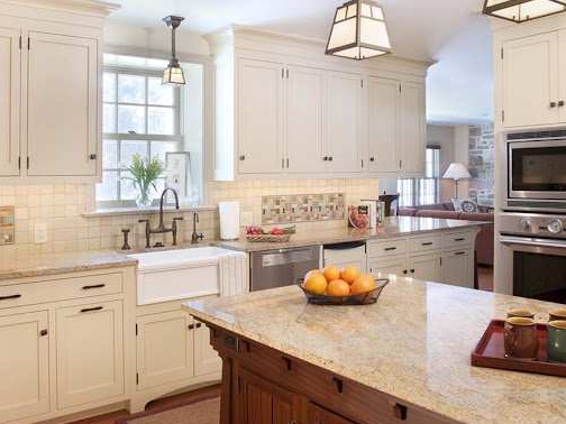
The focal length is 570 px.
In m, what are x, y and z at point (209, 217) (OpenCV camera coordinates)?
(-0.55, 0.04, 4.32)

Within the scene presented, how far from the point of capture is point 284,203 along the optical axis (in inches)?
186

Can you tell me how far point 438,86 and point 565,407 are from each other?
6550mm

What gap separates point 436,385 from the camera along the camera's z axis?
4.47 feet

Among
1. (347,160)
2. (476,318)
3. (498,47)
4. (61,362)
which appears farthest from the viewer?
(347,160)

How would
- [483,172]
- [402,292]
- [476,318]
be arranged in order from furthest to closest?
1. [483,172]
2. [402,292]
3. [476,318]

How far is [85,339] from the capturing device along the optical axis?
320 cm

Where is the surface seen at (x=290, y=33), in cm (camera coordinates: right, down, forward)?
(6, -135, 427)

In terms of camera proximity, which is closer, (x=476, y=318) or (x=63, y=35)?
(x=476, y=318)

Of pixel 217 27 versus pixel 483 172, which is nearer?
pixel 217 27

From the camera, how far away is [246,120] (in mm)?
4184

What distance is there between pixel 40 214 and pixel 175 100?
4.45 ft

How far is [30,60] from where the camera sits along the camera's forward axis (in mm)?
3303

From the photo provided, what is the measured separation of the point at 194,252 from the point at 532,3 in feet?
9.16

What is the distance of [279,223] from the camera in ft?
15.4

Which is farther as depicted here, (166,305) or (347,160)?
(347,160)

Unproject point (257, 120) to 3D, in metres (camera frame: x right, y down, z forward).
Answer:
(-0.19, -0.68, 4.24)

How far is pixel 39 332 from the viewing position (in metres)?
3.05

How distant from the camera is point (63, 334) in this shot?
3.12 meters

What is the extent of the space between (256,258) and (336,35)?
198 centimetres

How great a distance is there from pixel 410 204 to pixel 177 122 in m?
8.63

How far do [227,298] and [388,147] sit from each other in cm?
321

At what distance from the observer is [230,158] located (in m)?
4.13
